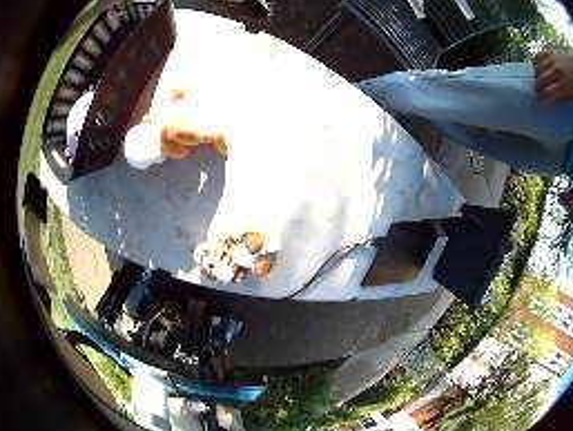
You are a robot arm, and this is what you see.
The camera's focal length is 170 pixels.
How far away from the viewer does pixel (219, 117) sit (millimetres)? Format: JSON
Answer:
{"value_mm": 283}
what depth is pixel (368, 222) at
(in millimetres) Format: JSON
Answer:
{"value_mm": 435}
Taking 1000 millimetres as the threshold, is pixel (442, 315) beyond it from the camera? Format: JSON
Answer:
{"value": true}
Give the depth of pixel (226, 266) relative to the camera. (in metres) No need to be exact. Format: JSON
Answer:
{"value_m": 0.32}
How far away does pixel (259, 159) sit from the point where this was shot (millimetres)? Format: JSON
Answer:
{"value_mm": 325}
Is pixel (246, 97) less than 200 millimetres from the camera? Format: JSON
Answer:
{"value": false}
